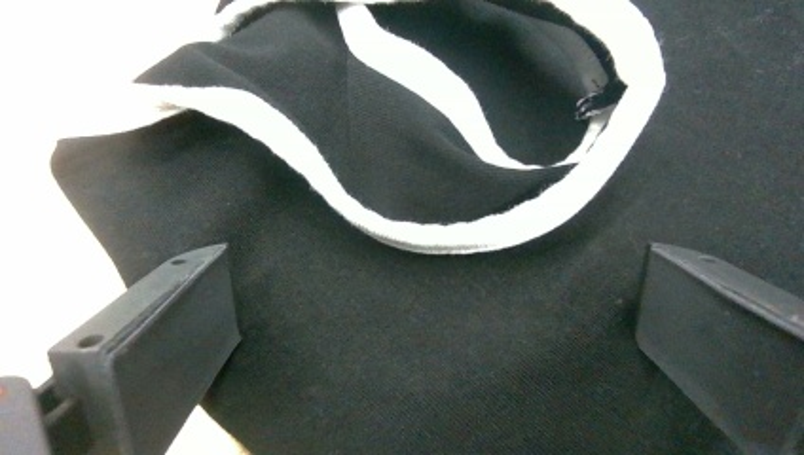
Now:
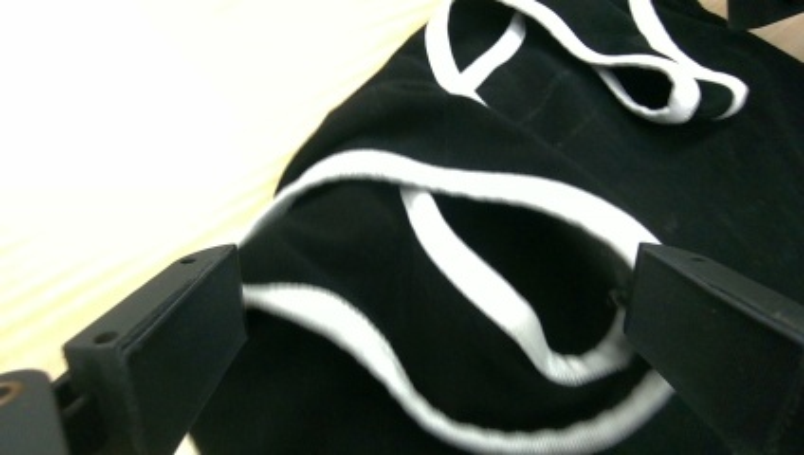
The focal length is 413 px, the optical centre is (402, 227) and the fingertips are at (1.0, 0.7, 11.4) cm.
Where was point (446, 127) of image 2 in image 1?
out of view
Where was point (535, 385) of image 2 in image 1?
[479, 169]
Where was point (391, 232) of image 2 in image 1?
[322, 49]
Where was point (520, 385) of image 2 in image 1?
[462, 171]
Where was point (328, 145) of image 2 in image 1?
out of view
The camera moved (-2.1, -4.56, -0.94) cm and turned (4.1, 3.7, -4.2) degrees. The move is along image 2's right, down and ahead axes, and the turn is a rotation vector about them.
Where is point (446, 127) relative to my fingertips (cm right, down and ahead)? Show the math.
Match in image 1: out of view, so can't triangulate
Estimated depth: about 13.0 cm
Right of the camera = (x - centre x) * depth / focal length = (446 - 402) * 13.0 / 413 = 1.4 cm
Down from the camera = (y - centre y) * depth / focal length = (127 - 227) * 13.0 / 413 = -3.1 cm
Offset = (right, down, depth) - fingertips = (1.4, -3.1, 13.0) - (1.0, 0.7, 11.4) = (0.4, -3.8, 1.6) cm
If I closed now, would that point be between the fingertips? no
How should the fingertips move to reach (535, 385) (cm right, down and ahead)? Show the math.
Match in image 1: (479, 169)
Lens distortion: small
Corrected for the turn = (479, 169) rotated by (-4.1, -3.7, 4.2) degrees = (454, 204)
Shift in y = 204 - 385 = -181 px
Pixels from centre = 204 - 227 = -23 px
Depth = (focal length * move down - pixels from centre * move ahead) / shift = (413 * (-4.56) - (-23) * (-0.94)) / (-181) = (-1883.28 - 21.62) / (-181) = -1904.9 / (-181) = 10.5 cm
Right of the camera = (x - centre x) * depth / focal length = (535 - 402) * 10.5 / 413 = 3.4 cm
Down from the camera = (y - centre y) * depth / focal length = (385 - 227) * 10.5 / 413 = 4.0 cm
Offset = (right, down, depth) - fingertips = (3.4, 4.0, 10.5) - (1.0, 0.7, 11.4) = (2.4, 3.3, -0.9) cm
If I closed now, would that point be between the fingertips? no
